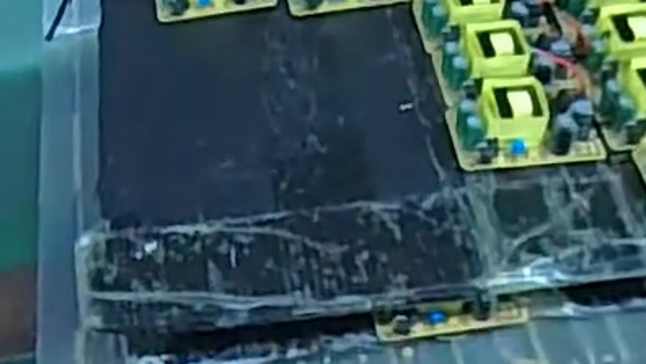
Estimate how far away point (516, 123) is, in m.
0.428
